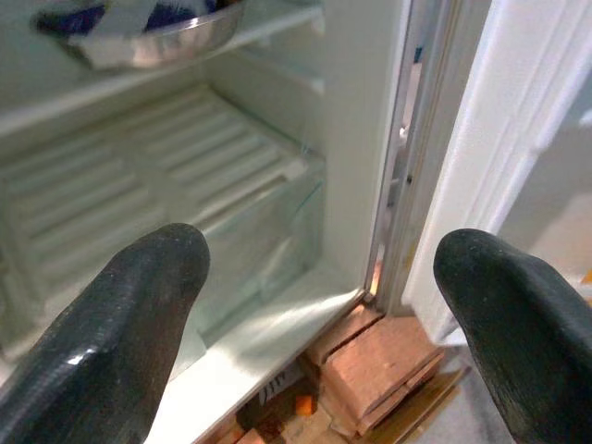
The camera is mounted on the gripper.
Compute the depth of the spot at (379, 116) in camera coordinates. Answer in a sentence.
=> The spot at (379, 116) sits about 40.0 centimeters away.
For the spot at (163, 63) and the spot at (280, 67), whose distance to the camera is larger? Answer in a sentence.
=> I'd go with the spot at (280, 67).
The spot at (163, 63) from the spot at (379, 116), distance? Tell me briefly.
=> Around 22.8 centimeters.
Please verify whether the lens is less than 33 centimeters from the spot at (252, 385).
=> no
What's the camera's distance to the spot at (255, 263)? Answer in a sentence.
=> That's 54.5 centimeters.
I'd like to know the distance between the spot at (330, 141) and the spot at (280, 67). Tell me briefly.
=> Looks like 11.0 centimeters.
